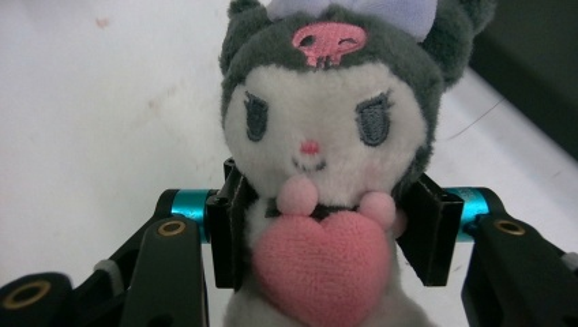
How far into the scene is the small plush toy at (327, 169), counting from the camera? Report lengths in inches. ~2.2 in
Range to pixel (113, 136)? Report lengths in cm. ~20.3 cm
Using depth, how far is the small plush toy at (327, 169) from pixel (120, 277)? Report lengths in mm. ~51 mm
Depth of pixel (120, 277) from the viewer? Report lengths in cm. ~6.5 cm
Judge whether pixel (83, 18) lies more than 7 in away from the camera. yes
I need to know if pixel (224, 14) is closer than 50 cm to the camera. yes
